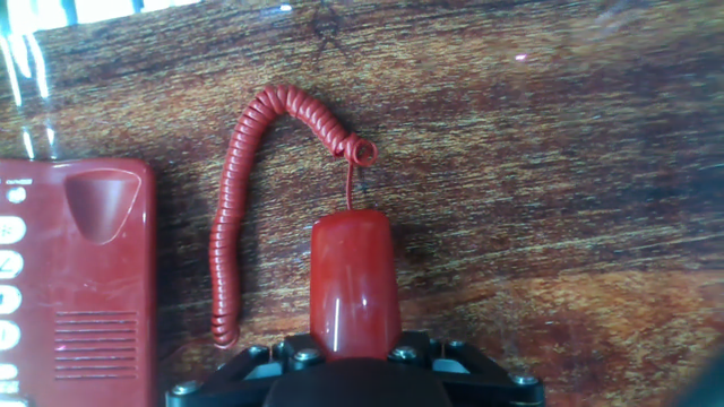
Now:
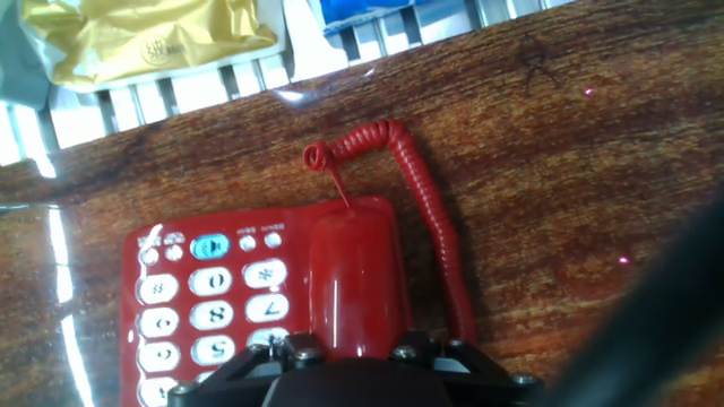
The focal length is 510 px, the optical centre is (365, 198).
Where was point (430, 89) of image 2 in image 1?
[215, 49]
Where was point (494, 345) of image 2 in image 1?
[258, 320]
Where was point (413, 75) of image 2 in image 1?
[198, 31]
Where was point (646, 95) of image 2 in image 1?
[439, 82]
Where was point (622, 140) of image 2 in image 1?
[408, 128]
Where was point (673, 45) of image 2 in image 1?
[476, 31]
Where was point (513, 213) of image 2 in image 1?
[290, 190]
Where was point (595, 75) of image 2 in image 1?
[389, 55]
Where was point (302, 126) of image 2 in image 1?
[75, 74]
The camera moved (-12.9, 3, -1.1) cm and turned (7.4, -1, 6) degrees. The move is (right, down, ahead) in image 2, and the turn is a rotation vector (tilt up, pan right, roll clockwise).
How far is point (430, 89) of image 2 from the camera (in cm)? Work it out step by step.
Same point in image 1: (215, 49)
Lens distortion: small
Without the rotation = (215, 49) rotated by (-7.4, 1, -6) degrees = (218, 134)
Shift in x = 218 - 430 = -212 px
Pixels from centre = 218 - 365 = -147 px
Depth = (focal length * move right - pixels from centre * move ahead) / shift = (510 * (-12.9) - (-147) * (-1.1)) / (-212) = (-6579 - 161.7) / (-212) = -6740.7 / (-212) = 31.8 cm
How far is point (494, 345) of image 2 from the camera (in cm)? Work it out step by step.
Same point in image 1: (258, 320)
Lens distortion: small
Without the rotation = (258, 320) rotated by (-7.4, 1, -6) degrees = (280, 402)
Shift in x = 280 - 494 = -214 px
Pixels from centre = 280 - 365 = -85 px
Depth = (focal length * move right - pixels from centre * move ahead) / shift = (510 * (-12.9) - (-85) * (-1.1)) / (-214) = (-6579 - 93.5) / (-214) = -6672.5 / (-214) = 31.2 cm
